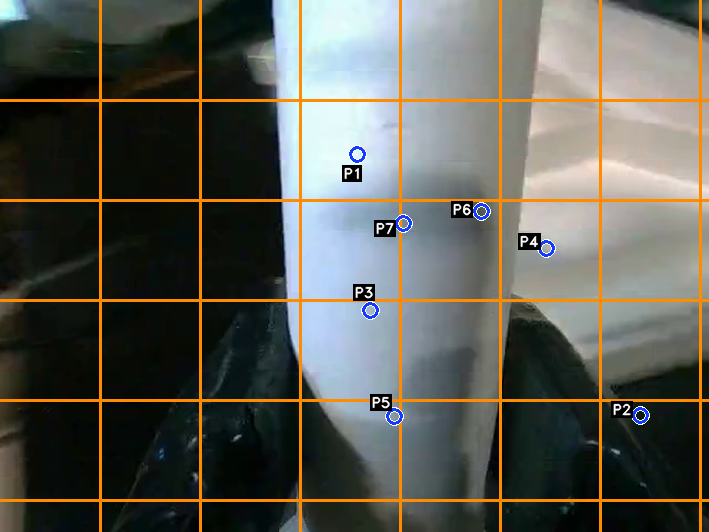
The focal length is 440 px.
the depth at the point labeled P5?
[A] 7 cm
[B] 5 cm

A

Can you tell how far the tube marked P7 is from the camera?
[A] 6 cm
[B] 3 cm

A

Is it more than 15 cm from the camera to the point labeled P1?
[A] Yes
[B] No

B

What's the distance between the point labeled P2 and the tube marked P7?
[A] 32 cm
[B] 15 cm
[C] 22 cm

C

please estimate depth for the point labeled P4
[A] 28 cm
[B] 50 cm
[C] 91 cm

A

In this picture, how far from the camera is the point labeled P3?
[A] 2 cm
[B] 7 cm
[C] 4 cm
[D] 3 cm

B

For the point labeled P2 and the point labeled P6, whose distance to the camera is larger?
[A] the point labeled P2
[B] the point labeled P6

A

